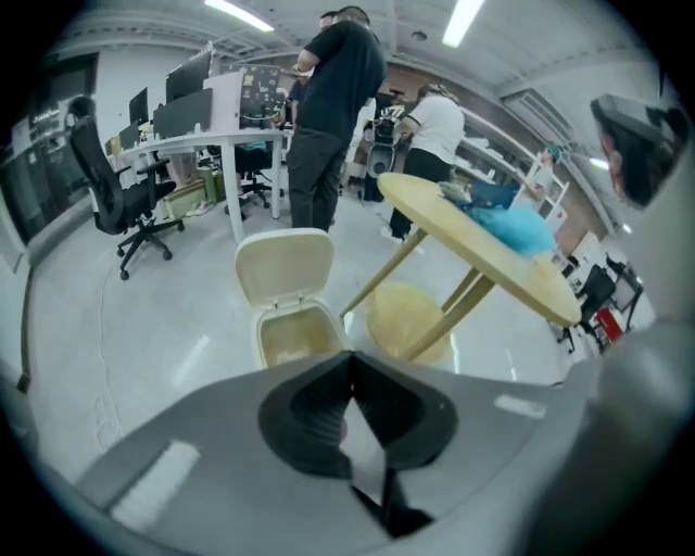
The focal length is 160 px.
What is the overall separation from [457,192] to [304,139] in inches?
29.31

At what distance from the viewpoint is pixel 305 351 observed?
65.6cm

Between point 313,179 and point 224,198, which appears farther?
point 224,198

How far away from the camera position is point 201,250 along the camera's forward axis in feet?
3.111

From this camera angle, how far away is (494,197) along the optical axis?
0.224m

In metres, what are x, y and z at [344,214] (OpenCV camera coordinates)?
(-0.053, -0.644, 1.825)

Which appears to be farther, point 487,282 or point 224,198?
point 224,198

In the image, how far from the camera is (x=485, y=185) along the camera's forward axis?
224 millimetres

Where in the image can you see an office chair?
(118, 196)

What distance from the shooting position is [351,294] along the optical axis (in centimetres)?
101.6

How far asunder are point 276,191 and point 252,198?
0.659 m

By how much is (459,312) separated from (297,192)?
0.888m

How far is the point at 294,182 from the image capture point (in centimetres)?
78.3

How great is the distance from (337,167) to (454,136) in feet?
3.030

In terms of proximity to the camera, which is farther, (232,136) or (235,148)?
(235,148)

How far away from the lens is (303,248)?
27.8 centimetres

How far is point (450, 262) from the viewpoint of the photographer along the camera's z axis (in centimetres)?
165.1

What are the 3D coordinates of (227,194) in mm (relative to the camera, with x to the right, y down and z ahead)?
(-740, -459, 809)

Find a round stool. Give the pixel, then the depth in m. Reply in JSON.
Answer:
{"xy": [408, 323], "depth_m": 0.604}
